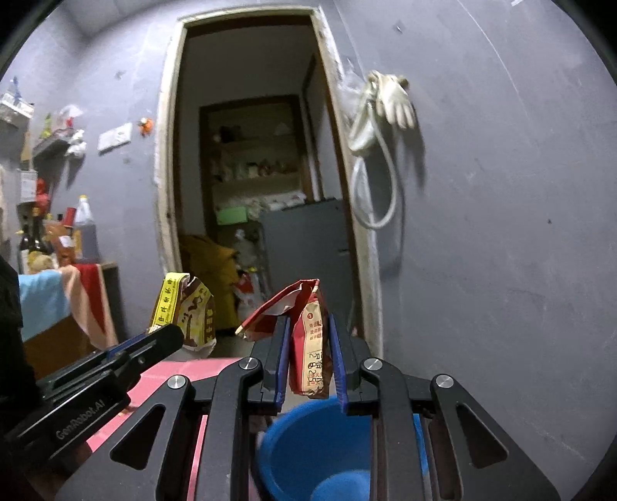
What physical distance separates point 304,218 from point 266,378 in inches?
44.35

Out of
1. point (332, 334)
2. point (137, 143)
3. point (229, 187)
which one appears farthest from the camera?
point (229, 187)

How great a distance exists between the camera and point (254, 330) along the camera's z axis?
120mm

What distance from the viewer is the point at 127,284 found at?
69.3cm

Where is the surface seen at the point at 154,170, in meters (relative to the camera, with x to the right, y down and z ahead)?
(-0.552, -0.314, 0.691)

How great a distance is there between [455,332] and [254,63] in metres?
2.111

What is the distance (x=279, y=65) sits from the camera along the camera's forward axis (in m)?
1.461

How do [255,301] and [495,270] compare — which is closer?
[495,270]

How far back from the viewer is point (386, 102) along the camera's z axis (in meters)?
0.546

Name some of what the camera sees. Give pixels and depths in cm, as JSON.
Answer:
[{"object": "torn red foil packet", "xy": [305, 332], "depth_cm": 10.3}]

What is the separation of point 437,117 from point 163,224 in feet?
3.027

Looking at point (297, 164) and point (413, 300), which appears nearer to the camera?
point (413, 300)

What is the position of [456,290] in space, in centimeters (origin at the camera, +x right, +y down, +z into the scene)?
(41.3, 9.2, 55.3)

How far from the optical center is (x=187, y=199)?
1.827 meters

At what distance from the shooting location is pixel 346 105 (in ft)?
2.389

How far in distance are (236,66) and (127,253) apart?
5.444 ft

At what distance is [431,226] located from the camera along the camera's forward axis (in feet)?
2.078

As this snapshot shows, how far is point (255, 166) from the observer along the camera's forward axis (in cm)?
199.1
